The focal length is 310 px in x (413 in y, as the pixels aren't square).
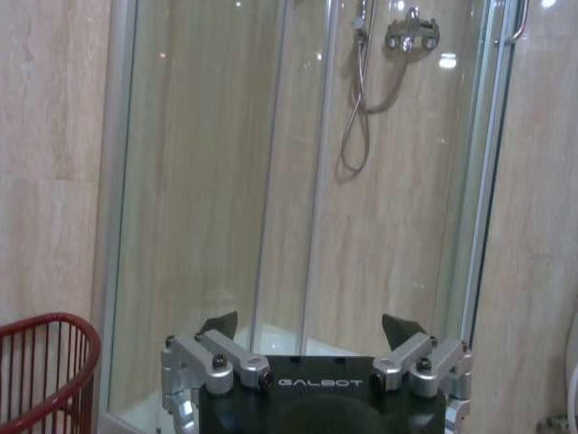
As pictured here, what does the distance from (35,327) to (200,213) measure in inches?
13.93

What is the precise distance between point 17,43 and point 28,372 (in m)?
0.461

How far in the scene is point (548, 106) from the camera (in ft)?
3.697

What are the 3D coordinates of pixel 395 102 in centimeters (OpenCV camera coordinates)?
(45.7, -36.6, 130.1)

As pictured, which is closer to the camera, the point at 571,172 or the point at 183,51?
the point at 183,51

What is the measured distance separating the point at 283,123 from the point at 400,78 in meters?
0.874

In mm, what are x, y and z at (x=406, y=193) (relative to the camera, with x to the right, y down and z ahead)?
(494, -75, 1281)

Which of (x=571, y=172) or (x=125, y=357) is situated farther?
(x=571, y=172)

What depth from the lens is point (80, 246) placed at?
0.686 metres

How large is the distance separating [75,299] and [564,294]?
1.539m

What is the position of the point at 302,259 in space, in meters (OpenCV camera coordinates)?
(0.029, 0.065, 0.642)

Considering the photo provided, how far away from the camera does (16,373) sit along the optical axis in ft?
1.947

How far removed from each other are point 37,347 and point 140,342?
195 millimetres

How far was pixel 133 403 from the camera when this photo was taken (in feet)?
2.487

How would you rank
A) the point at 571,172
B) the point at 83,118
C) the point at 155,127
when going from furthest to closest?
the point at 571,172
the point at 155,127
the point at 83,118

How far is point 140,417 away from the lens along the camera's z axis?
74.9 cm

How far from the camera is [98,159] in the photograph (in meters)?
0.705

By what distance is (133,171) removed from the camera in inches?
29.15

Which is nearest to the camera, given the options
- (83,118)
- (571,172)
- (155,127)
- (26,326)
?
(26,326)

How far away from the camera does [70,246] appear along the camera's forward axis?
66.8 centimetres

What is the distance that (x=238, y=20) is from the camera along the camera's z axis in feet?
2.193

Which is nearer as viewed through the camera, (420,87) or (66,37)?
(66,37)

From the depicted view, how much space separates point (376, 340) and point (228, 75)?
3.361ft
